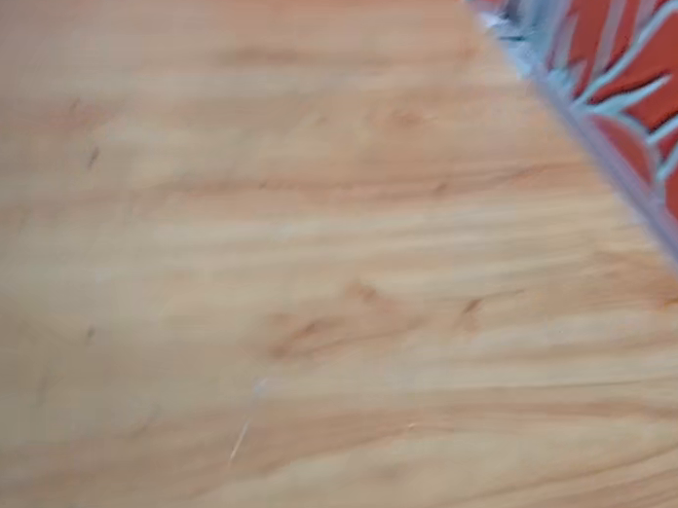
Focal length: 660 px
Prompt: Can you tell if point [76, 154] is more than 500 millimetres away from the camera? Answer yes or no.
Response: no

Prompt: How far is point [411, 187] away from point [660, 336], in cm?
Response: 12 centimetres

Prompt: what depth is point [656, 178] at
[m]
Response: 0.42 metres

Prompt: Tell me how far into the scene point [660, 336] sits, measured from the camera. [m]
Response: 0.25 metres

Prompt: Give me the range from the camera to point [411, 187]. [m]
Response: 0.30 metres

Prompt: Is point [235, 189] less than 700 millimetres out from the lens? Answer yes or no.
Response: yes

